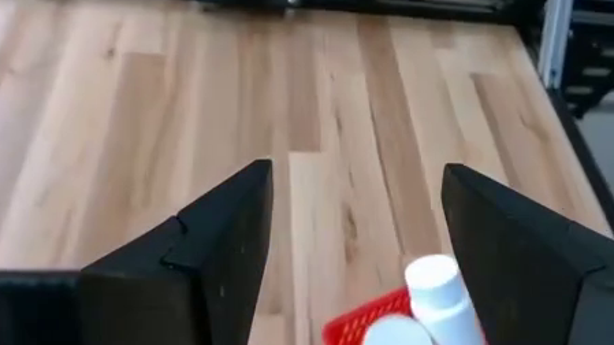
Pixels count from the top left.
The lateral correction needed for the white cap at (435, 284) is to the right.
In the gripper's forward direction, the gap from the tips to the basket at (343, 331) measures 12.2 cm.
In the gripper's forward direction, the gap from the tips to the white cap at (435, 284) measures 13.0 cm.
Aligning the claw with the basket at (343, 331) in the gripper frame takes 0.2 cm to the right and 17.7 cm down.
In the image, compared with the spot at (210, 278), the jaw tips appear higher.
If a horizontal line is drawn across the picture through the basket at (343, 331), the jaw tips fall above it.
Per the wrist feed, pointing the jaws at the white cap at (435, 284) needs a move down.
